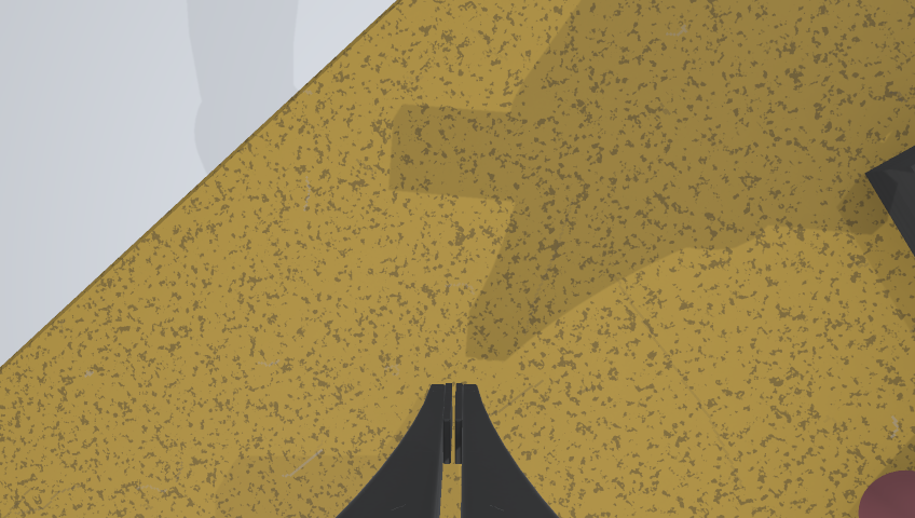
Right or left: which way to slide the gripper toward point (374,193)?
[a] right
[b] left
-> [b]
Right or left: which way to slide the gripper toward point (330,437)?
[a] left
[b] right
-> [a]
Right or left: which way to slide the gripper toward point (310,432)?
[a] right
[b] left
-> [b]
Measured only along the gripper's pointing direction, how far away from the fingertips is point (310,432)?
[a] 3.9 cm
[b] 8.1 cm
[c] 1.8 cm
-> [c]
